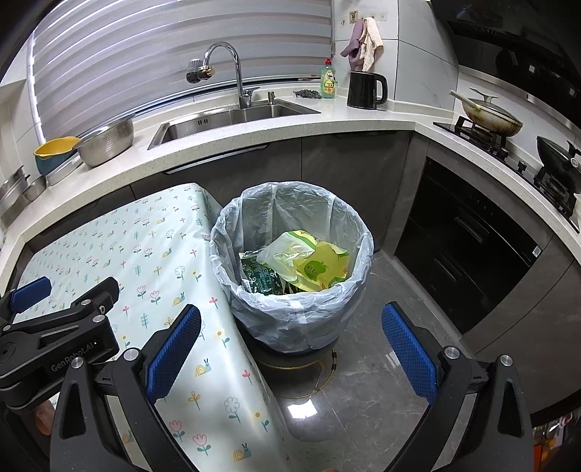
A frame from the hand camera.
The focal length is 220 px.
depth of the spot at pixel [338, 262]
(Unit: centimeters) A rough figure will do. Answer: The distance between the lens and the spot at pixel [338, 262] is 38 cm.
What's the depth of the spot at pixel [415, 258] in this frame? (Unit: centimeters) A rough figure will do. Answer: Seen from the camera, the spot at pixel [415, 258] lies at a depth of 101 cm.
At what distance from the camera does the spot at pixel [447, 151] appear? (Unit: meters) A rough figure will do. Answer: From where the picture was taken, the spot at pixel [447, 151] is about 0.63 m away.
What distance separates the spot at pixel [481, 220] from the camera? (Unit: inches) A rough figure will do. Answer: Looking through the camera, the spot at pixel [481, 220] is about 24 in away.
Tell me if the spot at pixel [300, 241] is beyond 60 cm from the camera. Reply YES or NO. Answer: NO
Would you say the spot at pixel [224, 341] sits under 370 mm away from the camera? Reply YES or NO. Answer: YES
